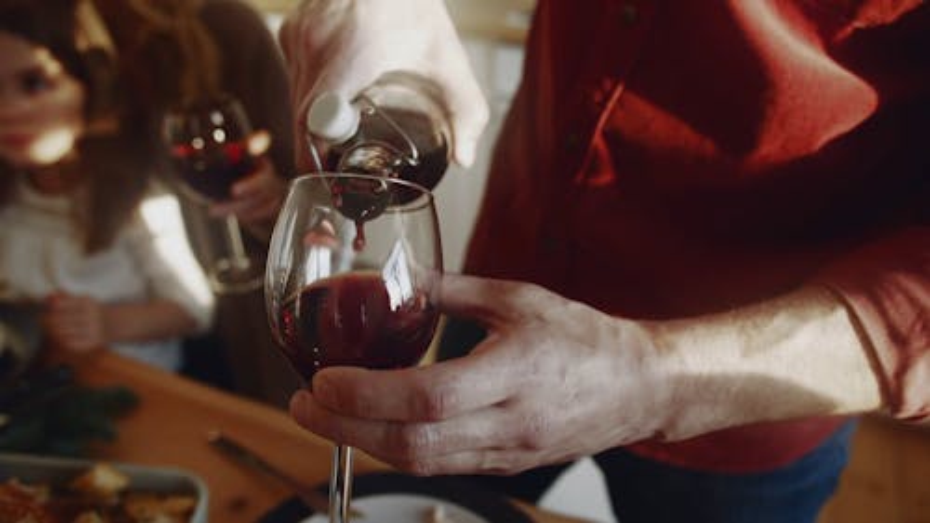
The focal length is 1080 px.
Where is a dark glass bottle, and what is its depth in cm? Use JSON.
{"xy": [384, 131], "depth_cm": 62.3}
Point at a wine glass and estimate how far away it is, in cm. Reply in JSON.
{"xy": [354, 281], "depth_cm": 58.0}
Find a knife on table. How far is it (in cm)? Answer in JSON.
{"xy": [272, 471], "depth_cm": 73.6}
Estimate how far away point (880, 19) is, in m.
0.62
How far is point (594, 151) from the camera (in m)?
0.73
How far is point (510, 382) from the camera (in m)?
0.52
